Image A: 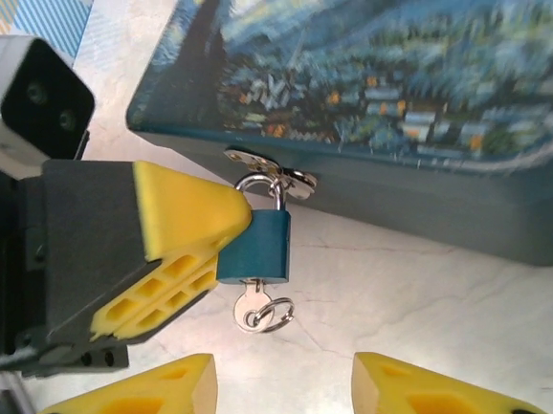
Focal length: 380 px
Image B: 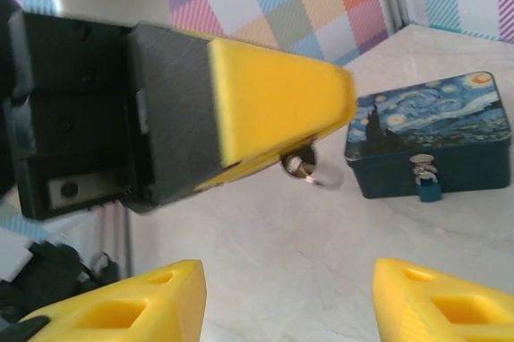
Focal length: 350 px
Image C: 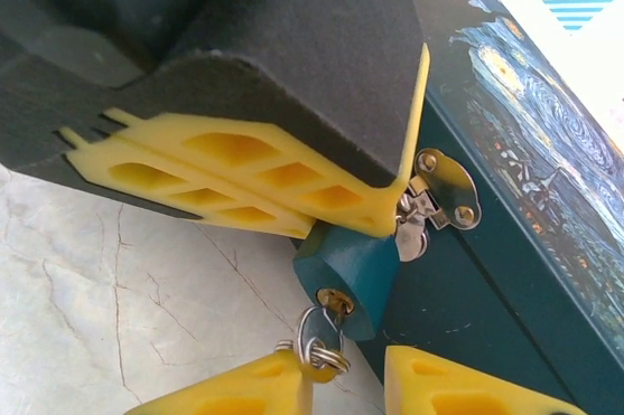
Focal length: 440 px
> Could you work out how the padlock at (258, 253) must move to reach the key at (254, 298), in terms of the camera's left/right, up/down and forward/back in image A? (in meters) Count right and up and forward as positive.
[-0.001, -0.015, 0.002]
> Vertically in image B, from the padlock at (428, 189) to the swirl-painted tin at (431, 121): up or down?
up
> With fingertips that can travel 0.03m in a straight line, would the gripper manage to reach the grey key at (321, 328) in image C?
yep
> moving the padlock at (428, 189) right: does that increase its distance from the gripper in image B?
yep
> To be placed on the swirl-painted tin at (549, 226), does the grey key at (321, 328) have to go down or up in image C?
up
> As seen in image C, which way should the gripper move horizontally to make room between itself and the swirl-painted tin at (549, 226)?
left
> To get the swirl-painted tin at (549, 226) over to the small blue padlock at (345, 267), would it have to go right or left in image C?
left
